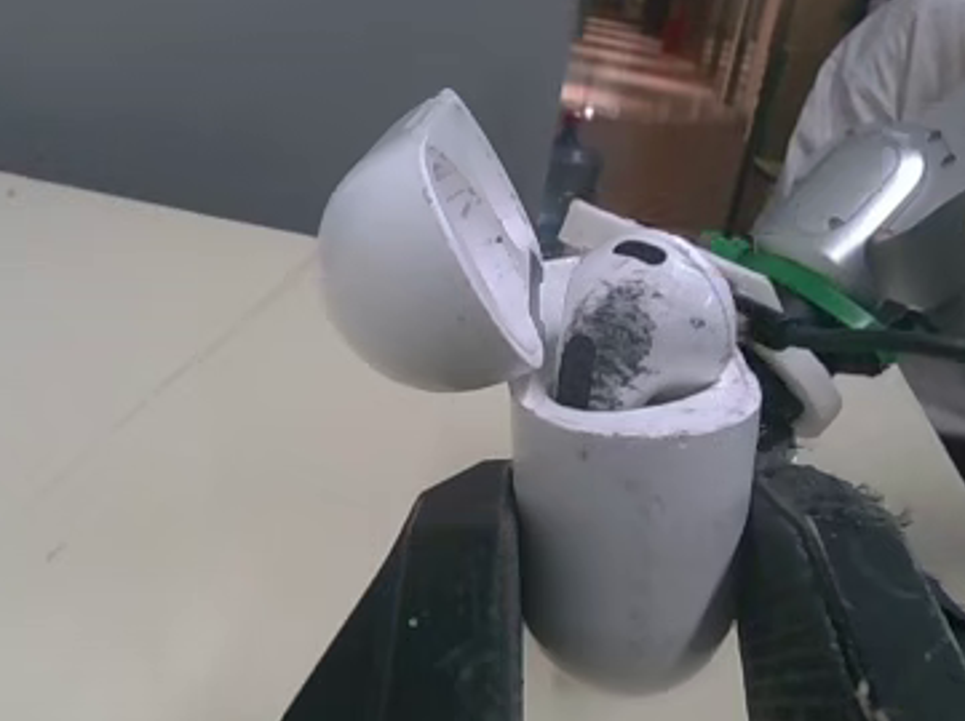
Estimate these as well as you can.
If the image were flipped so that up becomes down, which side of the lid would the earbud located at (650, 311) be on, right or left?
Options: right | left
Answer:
right
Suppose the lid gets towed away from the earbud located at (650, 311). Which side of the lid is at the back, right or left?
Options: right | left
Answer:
right
